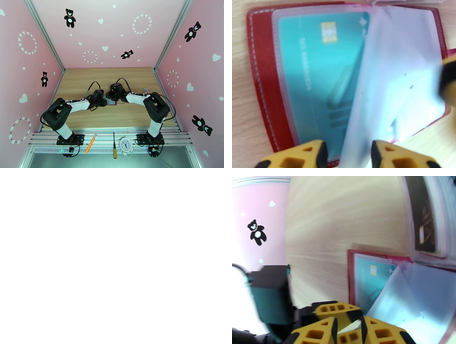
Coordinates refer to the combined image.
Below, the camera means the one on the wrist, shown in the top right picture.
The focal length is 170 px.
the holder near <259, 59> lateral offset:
4.8 centimetres left.
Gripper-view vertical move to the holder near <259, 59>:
Up.
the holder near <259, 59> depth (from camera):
8.1 centimetres.
